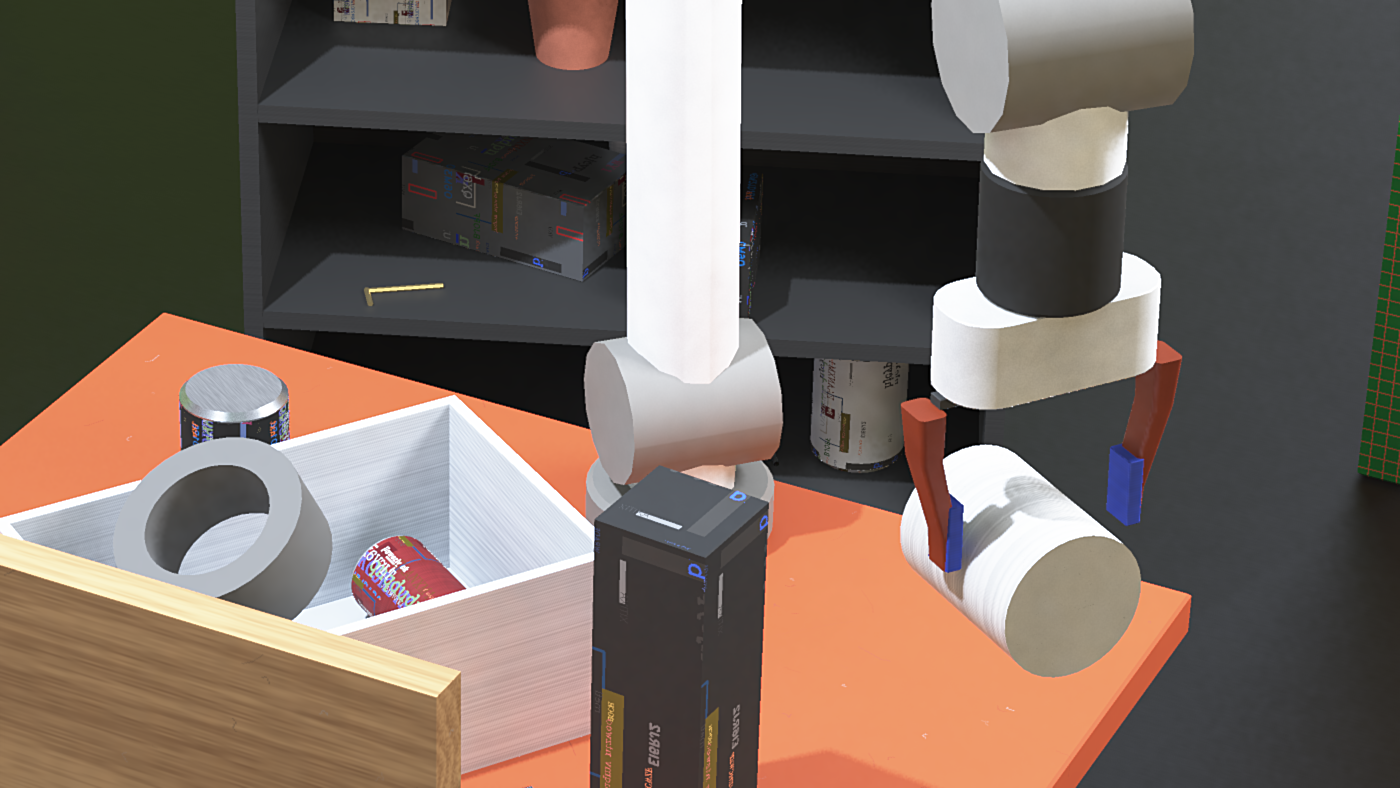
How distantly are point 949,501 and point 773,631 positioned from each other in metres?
0.495

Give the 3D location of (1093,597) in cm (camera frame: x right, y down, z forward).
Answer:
(19.7, 10.2, 226.2)

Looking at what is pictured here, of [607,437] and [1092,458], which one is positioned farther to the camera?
[1092,458]

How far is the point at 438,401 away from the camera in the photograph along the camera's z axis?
2.716 m

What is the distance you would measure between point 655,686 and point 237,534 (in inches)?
13.42

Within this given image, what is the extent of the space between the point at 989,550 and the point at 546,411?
5.074 ft

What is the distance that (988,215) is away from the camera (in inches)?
86.39

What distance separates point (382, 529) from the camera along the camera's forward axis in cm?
273.2

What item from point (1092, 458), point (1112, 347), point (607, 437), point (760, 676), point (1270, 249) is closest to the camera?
point (1112, 347)

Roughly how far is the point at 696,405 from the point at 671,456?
36 millimetres

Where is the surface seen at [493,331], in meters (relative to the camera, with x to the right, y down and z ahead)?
(-0.162, -0.049, 3.541)

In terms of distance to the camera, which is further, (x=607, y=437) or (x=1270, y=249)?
(x=1270, y=249)

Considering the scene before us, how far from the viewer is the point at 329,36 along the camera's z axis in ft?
11.676

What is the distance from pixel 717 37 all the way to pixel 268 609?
0.430 metres

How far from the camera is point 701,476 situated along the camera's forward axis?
2773 millimetres

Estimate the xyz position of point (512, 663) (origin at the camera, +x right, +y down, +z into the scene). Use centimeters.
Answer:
(-10.7, 15.4, 257.2)

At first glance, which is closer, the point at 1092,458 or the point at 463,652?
the point at 463,652

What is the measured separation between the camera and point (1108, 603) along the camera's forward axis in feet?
7.444

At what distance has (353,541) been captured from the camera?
272.4 cm

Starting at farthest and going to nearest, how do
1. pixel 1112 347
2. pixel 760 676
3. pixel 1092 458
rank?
pixel 1092 458 > pixel 760 676 > pixel 1112 347

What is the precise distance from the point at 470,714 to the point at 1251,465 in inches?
65.77

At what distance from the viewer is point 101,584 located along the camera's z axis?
1805 millimetres

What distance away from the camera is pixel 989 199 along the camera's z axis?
7.185 ft
